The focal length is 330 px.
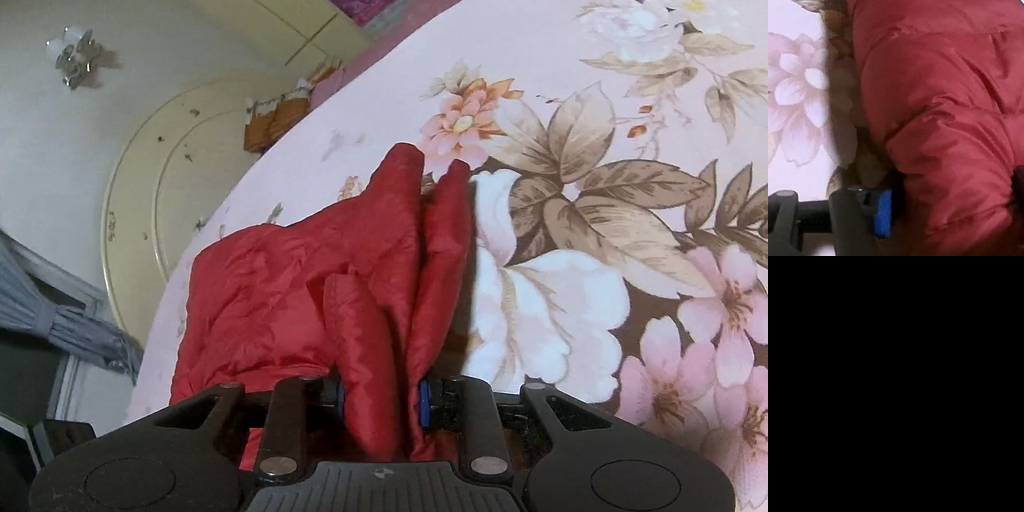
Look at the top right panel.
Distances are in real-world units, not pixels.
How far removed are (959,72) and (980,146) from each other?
1.34 inches

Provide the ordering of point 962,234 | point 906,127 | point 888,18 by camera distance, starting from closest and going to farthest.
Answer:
point 962,234, point 906,127, point 888,18

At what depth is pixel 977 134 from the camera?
0.120 metres

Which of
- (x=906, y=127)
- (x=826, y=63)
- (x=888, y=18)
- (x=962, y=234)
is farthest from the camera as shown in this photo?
(x=826, y=63)

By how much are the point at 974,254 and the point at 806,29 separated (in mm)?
152

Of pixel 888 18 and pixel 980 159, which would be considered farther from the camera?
pixel 888 18

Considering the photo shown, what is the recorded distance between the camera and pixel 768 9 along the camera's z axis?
174 mm

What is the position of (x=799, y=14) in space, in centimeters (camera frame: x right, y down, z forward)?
(-6.1, -6.7, 18.7)

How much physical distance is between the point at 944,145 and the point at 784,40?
4.38 inches

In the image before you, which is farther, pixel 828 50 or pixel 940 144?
pixel 828 50

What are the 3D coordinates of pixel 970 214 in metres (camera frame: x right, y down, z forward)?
(0.023, 0.029, 0.104)

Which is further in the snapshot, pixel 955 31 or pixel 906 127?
pixel 955 31

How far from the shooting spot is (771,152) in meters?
0.136

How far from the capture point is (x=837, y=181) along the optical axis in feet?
0.481

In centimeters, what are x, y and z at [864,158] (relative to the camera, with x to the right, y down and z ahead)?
(-1.6, 1.5, 16.1)

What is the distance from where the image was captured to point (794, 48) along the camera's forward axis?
0.563 ft

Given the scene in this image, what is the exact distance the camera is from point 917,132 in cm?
12.0

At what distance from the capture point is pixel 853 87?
7.16 inches

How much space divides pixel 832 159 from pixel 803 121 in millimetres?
23

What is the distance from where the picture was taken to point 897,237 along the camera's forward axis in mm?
130

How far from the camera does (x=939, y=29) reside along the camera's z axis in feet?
0.479

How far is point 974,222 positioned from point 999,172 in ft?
0.075
